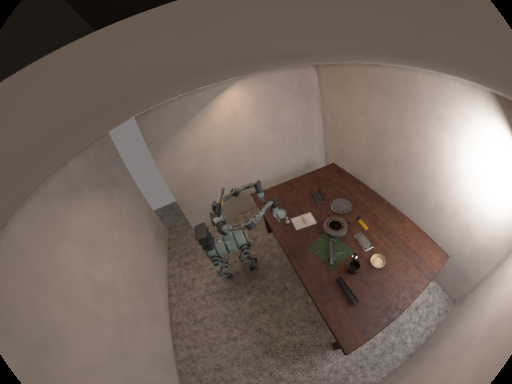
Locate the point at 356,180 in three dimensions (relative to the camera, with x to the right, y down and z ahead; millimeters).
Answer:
(1371, -157, 2232)

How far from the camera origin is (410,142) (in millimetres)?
1438

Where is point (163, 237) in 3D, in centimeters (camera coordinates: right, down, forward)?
(-173.4, 85.3, 305.3)

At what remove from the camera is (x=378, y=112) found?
5.623ft

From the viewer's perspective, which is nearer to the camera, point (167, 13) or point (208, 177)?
point (167, 13)

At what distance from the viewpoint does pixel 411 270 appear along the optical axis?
109.7 cm

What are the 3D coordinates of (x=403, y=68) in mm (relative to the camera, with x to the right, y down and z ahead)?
(1465, -1227, 1088)

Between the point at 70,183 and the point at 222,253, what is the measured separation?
1888mm

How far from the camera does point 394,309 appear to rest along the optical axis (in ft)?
3.02

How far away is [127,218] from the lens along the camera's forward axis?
82.03 inches

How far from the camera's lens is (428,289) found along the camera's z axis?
133.7 cm

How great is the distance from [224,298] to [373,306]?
5.891ft

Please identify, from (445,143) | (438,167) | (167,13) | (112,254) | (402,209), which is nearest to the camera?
(167,13)

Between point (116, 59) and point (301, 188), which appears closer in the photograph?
point (116, 59)

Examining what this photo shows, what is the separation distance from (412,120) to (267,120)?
6.575ft

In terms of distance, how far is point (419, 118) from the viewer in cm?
120.3

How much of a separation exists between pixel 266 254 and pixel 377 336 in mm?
1891

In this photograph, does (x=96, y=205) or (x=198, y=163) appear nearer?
(x=96, y=205)

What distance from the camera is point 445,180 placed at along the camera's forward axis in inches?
44.00

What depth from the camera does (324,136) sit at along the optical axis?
10.121 ft

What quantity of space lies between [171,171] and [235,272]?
1.76 metres

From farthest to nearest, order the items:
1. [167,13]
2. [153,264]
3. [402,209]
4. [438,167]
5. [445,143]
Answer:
[153,264]
[402,209]
[438,167]
[445,143]
[167,13]

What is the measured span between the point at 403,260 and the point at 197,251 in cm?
288.4
